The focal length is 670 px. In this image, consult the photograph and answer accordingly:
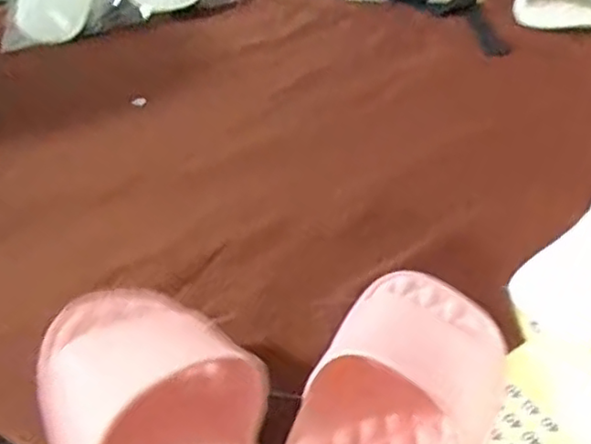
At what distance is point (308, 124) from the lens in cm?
59.4

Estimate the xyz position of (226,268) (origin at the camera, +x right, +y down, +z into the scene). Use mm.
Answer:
(-48, 33, 473)

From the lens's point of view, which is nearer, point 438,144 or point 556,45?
point 438,144

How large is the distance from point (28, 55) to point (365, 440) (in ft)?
1.862

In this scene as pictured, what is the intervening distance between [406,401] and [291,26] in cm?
54.0

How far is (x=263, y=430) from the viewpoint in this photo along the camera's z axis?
0.350 metres

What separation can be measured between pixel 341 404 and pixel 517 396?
0.104 meters

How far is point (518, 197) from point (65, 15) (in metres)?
0.537

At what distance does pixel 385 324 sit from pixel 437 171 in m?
0.194

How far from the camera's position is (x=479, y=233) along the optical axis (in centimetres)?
48.8

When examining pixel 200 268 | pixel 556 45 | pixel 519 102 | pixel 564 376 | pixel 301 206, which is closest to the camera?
pixel 564 376

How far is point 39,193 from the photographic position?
76.8cm

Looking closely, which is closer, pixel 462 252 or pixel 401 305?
pixel 401 305

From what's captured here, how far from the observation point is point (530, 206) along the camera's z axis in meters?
0.509

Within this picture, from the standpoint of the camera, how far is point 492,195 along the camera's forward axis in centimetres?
51.4

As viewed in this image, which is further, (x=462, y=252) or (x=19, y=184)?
(x=19, y=184)

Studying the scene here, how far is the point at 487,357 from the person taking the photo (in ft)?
1.264

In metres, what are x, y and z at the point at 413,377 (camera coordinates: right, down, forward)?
(0.065, 0.086, 0.363)

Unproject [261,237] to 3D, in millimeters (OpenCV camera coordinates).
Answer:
(-24, 12, 496)

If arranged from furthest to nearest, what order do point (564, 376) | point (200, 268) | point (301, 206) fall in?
1. point (301, 206)
2. point (200, 268)
3. point (564, 376)

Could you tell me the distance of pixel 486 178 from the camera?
528 mm

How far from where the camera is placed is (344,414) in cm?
34.5

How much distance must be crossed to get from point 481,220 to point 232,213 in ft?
0.618
